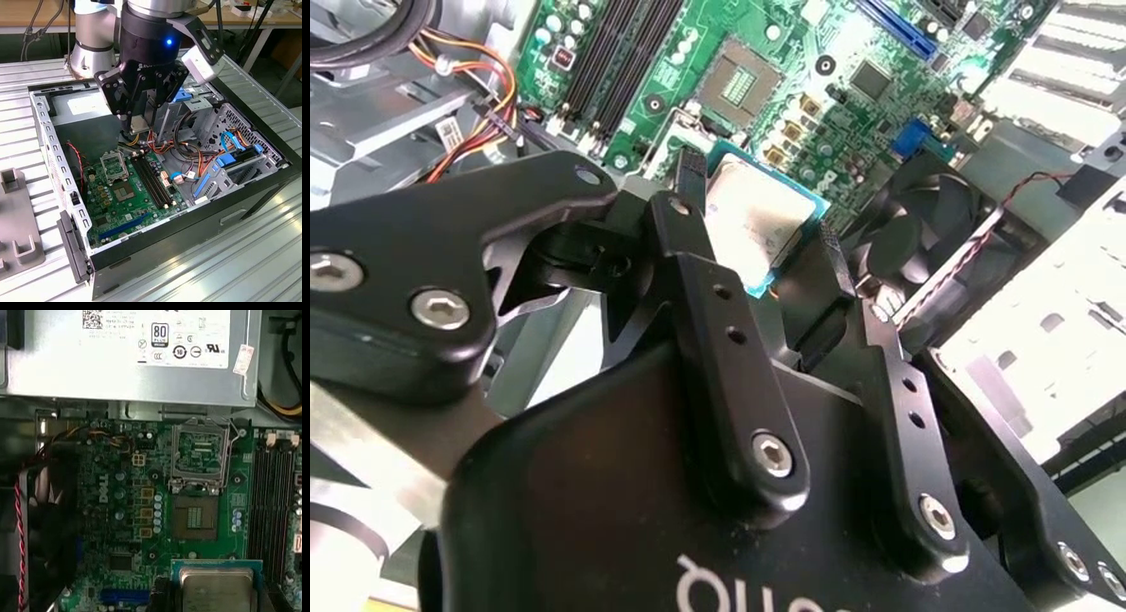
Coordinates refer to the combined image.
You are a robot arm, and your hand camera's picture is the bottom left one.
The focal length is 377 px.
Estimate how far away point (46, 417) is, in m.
0.31
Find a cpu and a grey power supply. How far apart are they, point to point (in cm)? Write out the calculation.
Cpu: at (217, 604), depth ≈ 15.6 cm
Grey power supply: at (137, 320), depth ≈ 19.0 cm
Gap in the image plane ≈ 13.8 cm
Depth gap = 19.0 - 15.6 = 3.4 cm
Straight-line distance = sqrt(gap in the image plane^2 + depth gap^2) = sqrt(13.8^2 + 3.4^2) = 14.2 cm
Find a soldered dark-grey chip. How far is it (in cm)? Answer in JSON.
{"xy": [120, 563], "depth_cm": 35.1}
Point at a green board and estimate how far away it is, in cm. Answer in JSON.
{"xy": [112, 514], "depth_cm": 34.6}
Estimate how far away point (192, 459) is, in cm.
34.2
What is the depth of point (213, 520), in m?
0.35
